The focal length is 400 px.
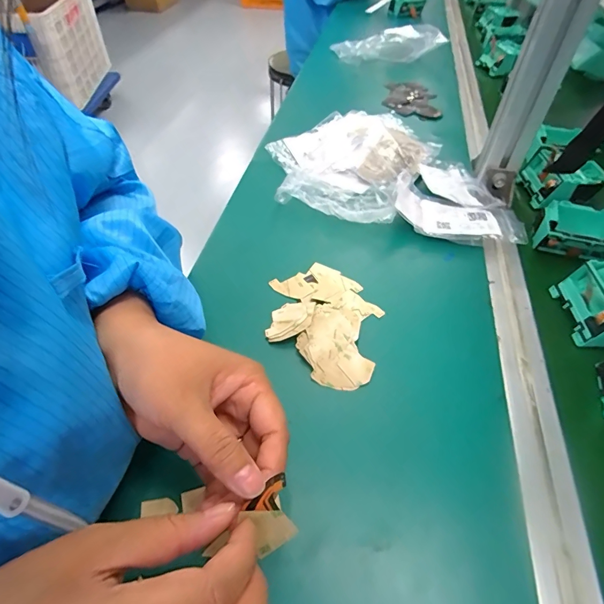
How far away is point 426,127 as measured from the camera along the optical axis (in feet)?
2.04

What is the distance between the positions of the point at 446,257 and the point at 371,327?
0.13 metres

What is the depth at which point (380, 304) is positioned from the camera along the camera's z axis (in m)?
0.38

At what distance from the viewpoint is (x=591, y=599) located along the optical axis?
23.5cm

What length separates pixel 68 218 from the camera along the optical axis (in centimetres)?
22.8

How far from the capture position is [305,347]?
0.34m

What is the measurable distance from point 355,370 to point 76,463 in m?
0.20

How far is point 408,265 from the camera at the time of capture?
0.42 metres

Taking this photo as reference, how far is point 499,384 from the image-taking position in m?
0.33

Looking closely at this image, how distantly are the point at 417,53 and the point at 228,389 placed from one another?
0.85 m

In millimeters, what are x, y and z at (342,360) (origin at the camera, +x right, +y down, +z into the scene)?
(34, 48, 332)

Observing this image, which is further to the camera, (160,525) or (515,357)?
(515,357)

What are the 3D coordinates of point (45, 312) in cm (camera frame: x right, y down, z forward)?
(-12.0, 0.5, 18.8)

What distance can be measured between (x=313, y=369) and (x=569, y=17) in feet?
1.31

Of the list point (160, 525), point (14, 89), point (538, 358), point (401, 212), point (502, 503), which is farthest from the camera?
point (401, 212)

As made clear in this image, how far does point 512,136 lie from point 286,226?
27.8cm

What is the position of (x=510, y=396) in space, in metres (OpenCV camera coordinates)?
(0.169, 0.077, 0.324)

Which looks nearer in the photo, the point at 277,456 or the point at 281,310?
the point at 277,456

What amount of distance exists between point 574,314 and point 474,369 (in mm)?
128

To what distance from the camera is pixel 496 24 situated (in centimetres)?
91.0

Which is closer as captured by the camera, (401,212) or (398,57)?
(401,212)

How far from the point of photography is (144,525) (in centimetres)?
17.9

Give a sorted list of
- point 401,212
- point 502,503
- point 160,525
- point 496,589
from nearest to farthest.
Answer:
point 160,525, point 496,589, point 502,503, point 401,212
